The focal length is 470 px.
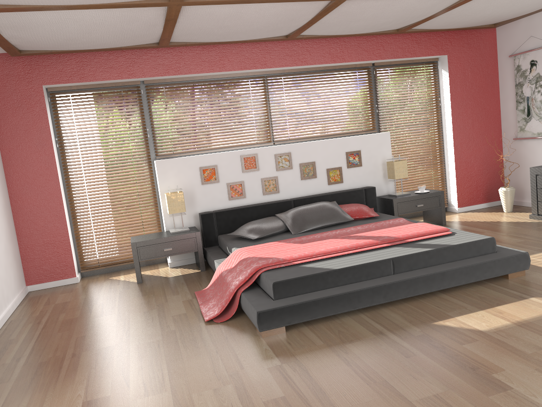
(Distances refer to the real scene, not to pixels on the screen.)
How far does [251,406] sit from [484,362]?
121 centimetres

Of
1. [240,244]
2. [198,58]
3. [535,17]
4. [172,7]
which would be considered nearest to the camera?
[172,7]

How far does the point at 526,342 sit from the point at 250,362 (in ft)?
5.07

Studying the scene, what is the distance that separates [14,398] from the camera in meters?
2.65

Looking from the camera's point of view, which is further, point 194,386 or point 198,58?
point 198,58

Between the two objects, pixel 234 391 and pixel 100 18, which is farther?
pixel 100 18

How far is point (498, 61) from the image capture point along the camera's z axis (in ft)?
20.9

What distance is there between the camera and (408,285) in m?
3.31

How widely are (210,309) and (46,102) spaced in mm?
2956

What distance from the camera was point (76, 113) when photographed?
516 cm

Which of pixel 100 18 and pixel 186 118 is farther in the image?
pixel 186 118

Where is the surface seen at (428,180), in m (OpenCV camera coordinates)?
(2.18, -0.31, 6.47)

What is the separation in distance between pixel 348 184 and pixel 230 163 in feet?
4.94

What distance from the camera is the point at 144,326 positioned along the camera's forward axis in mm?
3530

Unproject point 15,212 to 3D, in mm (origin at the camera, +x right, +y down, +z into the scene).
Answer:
(-2647, 90, 4855)

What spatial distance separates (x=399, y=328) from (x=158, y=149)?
11.5 ft

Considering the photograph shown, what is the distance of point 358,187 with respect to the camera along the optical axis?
5.84 m

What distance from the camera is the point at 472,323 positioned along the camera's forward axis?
2.90m

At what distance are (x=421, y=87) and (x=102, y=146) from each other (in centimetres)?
417

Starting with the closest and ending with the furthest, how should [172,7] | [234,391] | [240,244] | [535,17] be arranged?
1. [234,391]
2. [172,7]
3. [240,244]
4. [535,17]

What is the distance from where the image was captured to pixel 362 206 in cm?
516

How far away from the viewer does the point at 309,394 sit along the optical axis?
7.60 feet

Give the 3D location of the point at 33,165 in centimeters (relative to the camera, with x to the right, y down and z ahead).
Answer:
(-247, -40, 487)
